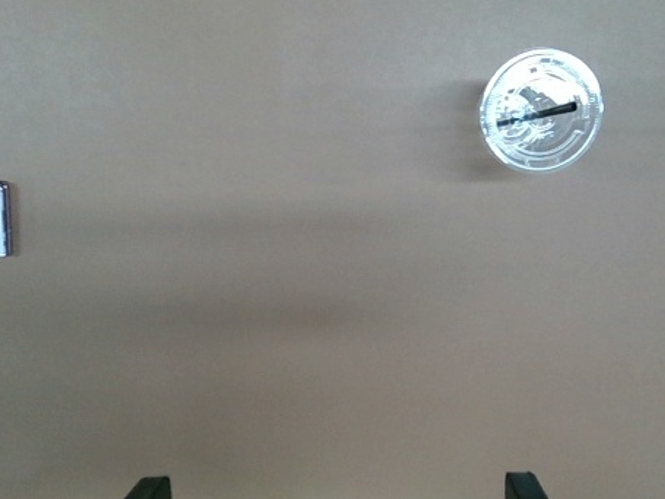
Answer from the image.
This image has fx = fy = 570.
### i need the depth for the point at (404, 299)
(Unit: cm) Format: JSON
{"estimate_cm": 63.9}

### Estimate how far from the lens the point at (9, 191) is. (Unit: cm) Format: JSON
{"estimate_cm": 67.4}

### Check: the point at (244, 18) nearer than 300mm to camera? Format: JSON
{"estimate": false}

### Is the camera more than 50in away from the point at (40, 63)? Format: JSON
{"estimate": false}

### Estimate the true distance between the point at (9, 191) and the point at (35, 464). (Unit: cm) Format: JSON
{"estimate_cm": 35.8}

